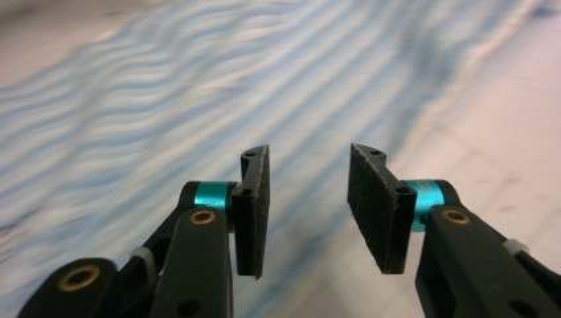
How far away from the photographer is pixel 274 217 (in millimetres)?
130

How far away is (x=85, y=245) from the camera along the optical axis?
5.14 inches

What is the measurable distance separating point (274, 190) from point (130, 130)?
0.095 metres

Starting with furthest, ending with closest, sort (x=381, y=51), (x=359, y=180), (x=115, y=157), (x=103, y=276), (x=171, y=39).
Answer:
1. (x=171, y=39)
2. (x=381, y=51)
3. (x=115, y=157)
4. (x=359, y=180)
5. (x=103, y=276)

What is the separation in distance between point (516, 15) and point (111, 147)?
0.273m

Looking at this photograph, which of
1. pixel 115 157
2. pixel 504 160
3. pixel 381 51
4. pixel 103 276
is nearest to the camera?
pixel 103 276

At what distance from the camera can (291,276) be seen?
0.377 ft

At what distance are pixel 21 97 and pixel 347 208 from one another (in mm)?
224

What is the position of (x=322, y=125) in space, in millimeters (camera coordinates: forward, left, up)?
(155, -23, 18)

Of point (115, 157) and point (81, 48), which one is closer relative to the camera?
point (115, 157)

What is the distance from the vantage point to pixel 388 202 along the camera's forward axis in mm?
73

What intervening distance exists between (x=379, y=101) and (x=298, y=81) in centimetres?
4.9

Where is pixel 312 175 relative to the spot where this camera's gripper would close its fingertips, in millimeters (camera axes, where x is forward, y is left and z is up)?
(27, -7, -2)

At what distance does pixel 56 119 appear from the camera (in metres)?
0.178

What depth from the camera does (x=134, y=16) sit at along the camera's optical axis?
0.239m

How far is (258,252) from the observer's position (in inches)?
2.99

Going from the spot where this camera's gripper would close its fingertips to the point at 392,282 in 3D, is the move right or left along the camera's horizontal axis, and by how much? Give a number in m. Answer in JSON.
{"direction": "right", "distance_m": 0.034}

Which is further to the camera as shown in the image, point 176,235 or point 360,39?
point 360,39

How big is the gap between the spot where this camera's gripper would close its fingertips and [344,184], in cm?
3.1

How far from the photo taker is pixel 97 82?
0.194m

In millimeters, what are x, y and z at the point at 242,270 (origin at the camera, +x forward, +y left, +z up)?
(74, 10, -29)

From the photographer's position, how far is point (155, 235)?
66 millimetres

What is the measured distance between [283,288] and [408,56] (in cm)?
15.6

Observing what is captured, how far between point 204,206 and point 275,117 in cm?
9.5

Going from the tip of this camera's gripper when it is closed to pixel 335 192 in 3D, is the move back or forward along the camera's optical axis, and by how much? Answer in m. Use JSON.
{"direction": "forward", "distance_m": 0.021}

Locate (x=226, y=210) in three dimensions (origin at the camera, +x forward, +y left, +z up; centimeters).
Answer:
(7.4, 1.4, -1.3)

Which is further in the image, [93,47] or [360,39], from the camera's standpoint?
[93,47]
